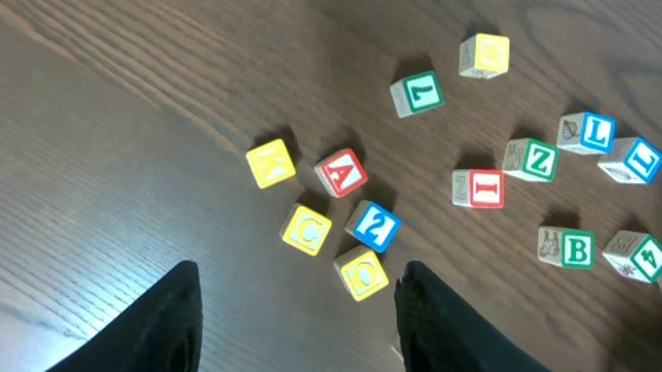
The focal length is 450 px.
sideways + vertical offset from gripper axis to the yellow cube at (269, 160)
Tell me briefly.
The gripper should go 2.0 cm left and 10.3 cm down.

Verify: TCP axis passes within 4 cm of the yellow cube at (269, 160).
no

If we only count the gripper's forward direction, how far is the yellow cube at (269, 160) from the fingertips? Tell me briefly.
Looks like 23.1 cm.

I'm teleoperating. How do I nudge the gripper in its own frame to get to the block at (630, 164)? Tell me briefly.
It's 28.9 cm right, 12.6 cm down and 26.3 cm forward.

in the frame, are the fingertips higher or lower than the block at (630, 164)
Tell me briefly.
In the frame, the fingertips appear lower than the block at (630, 164).

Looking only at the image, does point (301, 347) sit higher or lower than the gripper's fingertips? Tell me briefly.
In the image, point (301, 347) appears lower than the gripper's fingertips.

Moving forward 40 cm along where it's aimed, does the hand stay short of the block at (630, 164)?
no

